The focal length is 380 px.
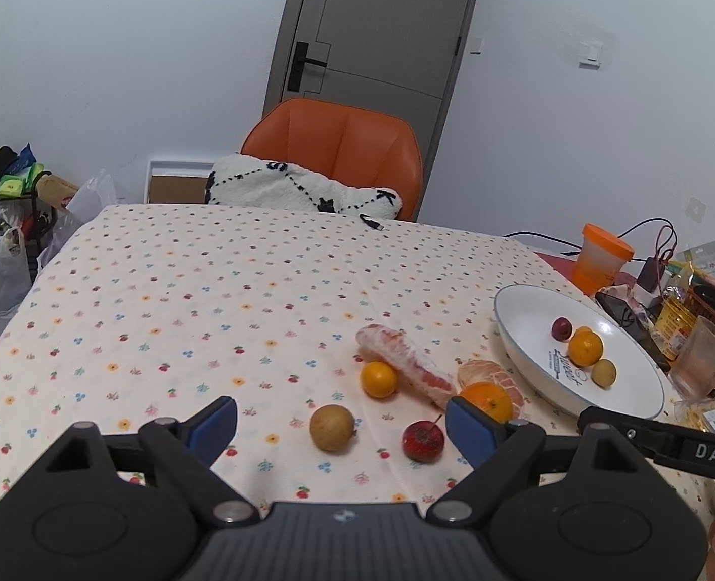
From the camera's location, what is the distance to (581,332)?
1.091 feet

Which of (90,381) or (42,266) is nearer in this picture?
(90,381)

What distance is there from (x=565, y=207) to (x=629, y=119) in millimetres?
387

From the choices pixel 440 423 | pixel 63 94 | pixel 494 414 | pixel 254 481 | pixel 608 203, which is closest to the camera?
pixel 254 481

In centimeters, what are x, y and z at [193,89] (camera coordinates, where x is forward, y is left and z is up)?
(133.4, 69.4, 88.0)

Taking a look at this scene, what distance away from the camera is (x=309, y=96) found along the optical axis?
1508 millimetres

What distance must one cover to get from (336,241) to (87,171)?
1.563 metres

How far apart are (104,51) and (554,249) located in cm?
195.5

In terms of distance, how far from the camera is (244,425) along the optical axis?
0.202 m

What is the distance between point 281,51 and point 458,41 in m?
0.872

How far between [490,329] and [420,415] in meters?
0.162

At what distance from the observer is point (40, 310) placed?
8.90 inches

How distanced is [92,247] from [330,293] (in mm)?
263

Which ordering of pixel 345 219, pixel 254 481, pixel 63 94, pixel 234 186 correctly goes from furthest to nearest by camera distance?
1. pixel 63 94
2. pixel 234 186
3. pixel 345 219
4. pixel 254 481

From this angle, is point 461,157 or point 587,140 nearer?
point 587,140

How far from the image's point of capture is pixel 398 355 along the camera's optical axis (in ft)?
0.788

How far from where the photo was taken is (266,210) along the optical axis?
1.682 feet

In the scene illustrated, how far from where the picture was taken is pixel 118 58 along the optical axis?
1.129 metres

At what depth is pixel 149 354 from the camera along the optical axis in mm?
228

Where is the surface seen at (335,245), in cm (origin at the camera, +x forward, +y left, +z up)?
(45.5, 2.7, 5.5)

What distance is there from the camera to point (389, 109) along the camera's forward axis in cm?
164.6

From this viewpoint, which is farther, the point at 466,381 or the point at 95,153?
the point at 95,153

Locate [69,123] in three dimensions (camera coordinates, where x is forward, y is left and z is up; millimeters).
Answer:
(1178, 1275, 778)
